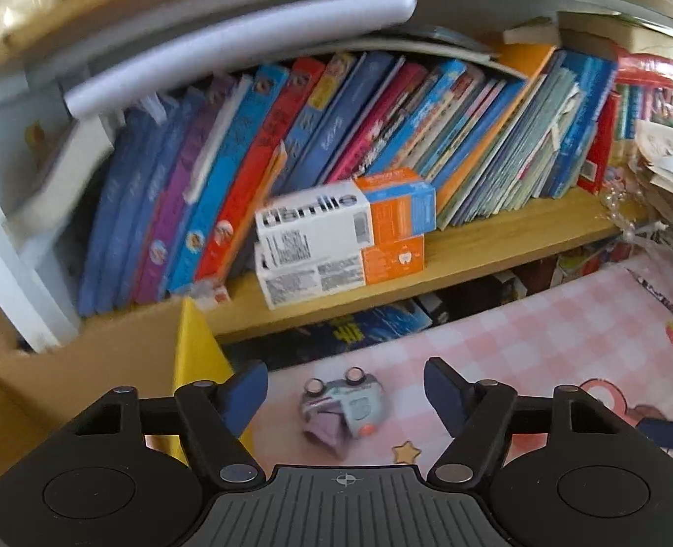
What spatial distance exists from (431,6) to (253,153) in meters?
0.325

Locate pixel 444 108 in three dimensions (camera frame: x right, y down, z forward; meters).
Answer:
(0.097, -0.151, 0.300)

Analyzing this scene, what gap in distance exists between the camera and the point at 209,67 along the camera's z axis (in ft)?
0.577

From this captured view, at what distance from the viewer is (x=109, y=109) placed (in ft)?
0.559

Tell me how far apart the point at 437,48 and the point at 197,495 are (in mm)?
334

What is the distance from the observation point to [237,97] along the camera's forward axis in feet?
0.860

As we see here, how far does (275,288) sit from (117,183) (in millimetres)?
175

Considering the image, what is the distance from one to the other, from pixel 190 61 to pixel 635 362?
0.407 m

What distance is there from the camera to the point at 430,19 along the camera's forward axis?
38.9 centimetres

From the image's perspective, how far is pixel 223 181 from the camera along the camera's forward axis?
301 mm

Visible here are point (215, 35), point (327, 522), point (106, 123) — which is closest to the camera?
point (327, 522)

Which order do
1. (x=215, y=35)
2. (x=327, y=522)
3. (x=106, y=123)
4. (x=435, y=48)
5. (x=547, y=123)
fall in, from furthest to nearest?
(x=547, y=123)
(x=435, y=48)
(x=106, y=123)
(x=215, y=35)
(x=327, y=522)

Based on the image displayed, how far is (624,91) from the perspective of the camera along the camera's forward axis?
14.78 inches

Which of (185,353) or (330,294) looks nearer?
(185,353)

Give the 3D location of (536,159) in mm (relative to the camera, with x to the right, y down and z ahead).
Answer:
(222, -128, 353)

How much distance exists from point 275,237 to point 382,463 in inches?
7.28

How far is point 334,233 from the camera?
0.287m

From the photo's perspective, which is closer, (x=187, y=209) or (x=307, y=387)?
(x=307, y=387)

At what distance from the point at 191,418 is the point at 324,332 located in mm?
342

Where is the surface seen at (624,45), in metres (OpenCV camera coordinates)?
(0.356, -0.287, 0.283)

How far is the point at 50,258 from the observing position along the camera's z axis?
0.894 ft

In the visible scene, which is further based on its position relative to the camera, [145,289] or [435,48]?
[145,289]

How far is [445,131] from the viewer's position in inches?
12.41
